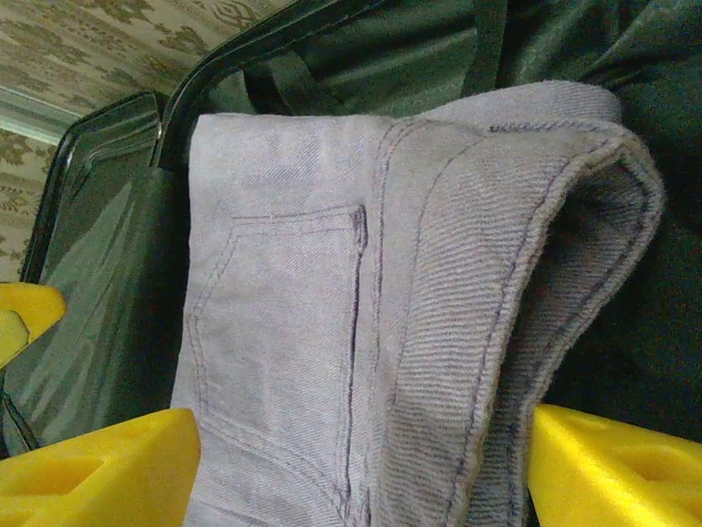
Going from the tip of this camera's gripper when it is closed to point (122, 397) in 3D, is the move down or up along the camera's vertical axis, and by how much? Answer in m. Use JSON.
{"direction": "down", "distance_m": 0.053}

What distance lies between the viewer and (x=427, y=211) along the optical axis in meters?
0.105

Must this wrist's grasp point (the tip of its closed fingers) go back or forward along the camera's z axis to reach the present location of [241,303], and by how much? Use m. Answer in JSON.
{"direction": "forward", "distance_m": 0.127}

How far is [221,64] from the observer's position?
0.858 ft

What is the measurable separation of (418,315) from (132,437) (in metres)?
0.062

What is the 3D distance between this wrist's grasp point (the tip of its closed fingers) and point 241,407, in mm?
143

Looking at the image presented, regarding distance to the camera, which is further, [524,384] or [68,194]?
[68,194]

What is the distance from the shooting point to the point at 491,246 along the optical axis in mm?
89

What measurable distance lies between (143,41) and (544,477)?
382 mm

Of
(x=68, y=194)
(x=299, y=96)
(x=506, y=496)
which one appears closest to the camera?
(x=506, y=496)

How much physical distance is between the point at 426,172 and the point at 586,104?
5.2 centimetres

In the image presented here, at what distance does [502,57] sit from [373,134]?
0.233ft

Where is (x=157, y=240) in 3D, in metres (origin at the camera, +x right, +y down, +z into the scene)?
(-0.133, -0.015, 0.289)

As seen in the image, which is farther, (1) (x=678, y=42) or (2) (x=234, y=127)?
(2) (x=234, y=127)

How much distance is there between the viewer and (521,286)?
0.275 ft

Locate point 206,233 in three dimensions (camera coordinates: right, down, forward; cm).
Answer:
(-8.5, -1.7, 24.5)

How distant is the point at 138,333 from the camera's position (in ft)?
0.928

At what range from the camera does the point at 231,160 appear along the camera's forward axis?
0.723 feet

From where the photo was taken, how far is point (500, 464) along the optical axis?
9.2cm

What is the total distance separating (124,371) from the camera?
0.915 feet

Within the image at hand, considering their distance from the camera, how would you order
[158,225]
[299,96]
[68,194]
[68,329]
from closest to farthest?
[299,96]
[158,225]
[68,329]
[68,194]

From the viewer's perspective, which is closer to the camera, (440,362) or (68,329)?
(440,362)

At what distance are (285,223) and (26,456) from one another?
0.460 ft

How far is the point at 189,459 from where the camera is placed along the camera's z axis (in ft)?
0.290

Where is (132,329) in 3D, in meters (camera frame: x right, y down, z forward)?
(-0.147, 0.044, 0.281)

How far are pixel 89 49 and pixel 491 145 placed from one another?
0.401 meters

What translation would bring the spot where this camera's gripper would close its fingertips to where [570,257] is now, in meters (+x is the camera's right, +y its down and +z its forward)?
(0.047, -0.037, 0.002)
